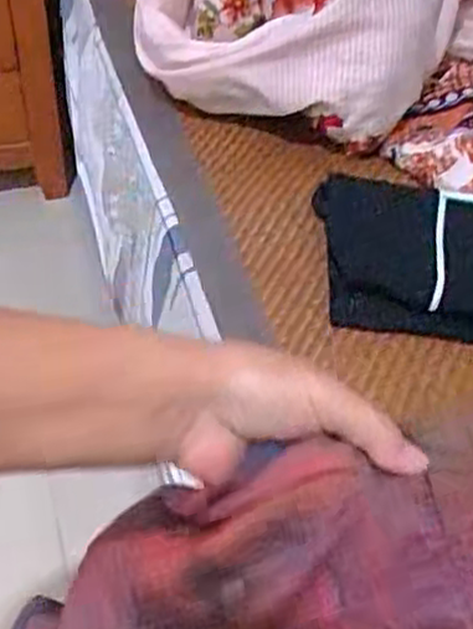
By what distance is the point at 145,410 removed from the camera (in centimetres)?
35.4

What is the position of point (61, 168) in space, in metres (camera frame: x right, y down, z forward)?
(-0.311, -0.260, 1.452)

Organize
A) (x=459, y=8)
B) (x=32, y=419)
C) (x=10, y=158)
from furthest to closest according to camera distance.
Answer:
(x=10, y=158) > (x=459, y=8) > (x=32, y=419)

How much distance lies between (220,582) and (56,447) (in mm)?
103

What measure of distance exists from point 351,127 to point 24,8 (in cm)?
72.0

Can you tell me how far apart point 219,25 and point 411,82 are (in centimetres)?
20.2

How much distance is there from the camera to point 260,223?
757 mm

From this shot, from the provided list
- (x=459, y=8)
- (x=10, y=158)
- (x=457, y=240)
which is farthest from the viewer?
(x=10, y=158)

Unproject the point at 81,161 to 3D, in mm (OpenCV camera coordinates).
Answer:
(-217, -213, 1139)

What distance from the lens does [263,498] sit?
1.196 ft

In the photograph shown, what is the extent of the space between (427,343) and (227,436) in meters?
0.351

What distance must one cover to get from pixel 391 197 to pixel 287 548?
1.507 feet

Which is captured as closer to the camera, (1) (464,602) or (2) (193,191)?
(1) (464,602)

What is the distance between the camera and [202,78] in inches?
30.88

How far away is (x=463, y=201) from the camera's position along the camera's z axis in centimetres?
73.1

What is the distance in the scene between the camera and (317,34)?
72.0cm

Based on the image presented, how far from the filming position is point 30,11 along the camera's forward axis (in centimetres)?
126.2

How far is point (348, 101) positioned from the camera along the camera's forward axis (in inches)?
29.78

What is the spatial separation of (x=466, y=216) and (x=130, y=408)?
0.463m

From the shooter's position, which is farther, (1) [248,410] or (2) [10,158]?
(2) [10,158]

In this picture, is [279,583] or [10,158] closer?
[279,583]

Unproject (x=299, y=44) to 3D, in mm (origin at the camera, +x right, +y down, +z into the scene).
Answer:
(57, -243, 724)

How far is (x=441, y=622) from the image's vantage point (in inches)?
13.89
